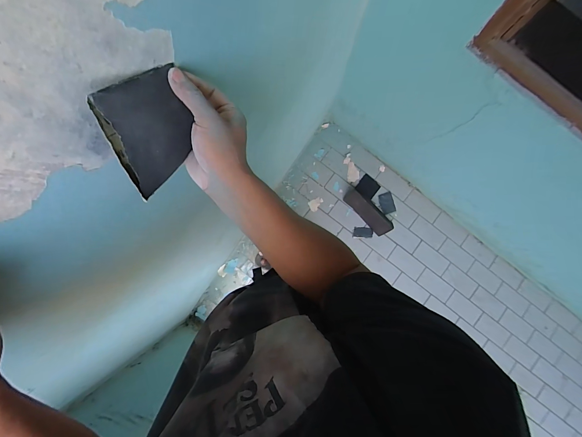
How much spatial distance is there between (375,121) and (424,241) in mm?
682

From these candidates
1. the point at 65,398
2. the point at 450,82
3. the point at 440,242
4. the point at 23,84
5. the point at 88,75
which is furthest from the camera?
the point at 440,242

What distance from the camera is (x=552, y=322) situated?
1.474 metres

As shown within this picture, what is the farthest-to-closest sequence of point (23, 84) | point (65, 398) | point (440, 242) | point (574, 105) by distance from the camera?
point (440, 242) > point (574, 105) > point (65, 398) > point (23, 84)

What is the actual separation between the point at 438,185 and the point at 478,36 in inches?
32.25

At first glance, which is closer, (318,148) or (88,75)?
(88,75)

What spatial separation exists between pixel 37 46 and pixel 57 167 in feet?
0.342

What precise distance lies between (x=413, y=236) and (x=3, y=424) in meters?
1.576

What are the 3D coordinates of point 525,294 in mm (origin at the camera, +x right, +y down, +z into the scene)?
(1251, 405, 1488)

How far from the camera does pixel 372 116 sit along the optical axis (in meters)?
1.439

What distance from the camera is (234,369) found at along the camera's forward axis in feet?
1.026

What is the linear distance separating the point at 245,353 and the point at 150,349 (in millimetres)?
904

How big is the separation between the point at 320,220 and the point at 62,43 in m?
1.378

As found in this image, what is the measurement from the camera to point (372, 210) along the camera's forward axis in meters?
1.495

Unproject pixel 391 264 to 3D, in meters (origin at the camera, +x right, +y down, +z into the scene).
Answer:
(0.538, 0.248, 1.507)

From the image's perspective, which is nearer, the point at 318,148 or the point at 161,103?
the point at 161,103

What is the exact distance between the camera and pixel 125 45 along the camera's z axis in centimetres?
25.8

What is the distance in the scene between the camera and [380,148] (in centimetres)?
150.7

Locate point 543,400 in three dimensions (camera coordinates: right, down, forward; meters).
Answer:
(1.315, 0.949, 1.431)

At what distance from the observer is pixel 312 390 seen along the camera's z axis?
0.224 m

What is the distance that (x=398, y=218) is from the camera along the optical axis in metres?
1.536

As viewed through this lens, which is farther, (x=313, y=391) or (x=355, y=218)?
(x=355, y=218)

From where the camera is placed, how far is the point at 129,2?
9.37 inches
